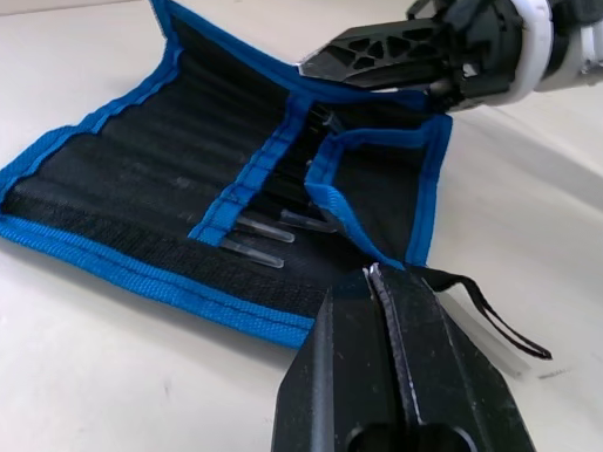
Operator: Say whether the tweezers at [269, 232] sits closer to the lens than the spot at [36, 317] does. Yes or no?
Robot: no
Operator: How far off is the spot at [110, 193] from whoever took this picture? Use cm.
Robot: Maybe 17.8 cm.
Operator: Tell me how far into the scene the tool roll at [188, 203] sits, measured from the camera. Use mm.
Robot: I'd estimate 185 mm.
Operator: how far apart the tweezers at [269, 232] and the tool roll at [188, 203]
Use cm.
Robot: It comes to 3.4 cm.
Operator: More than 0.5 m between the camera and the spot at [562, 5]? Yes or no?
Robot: no
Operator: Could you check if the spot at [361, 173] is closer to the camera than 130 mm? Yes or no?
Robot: no
